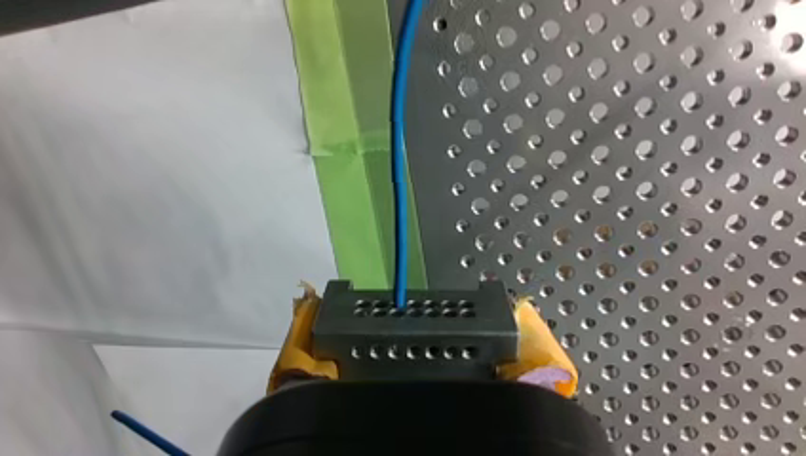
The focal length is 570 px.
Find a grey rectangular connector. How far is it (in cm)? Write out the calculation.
Location: (415, 318)
Opposite edges: (314, 331), (516, 331)
Size in the image = 516 - 314 = 202 px
Real size ≈ 4.0 cm
Depth = focal length * real size / size in the image = 570 * 4.0 / 202 = 11.3 cm
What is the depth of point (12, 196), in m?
0.361
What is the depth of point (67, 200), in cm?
35.2
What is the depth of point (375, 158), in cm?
30.0
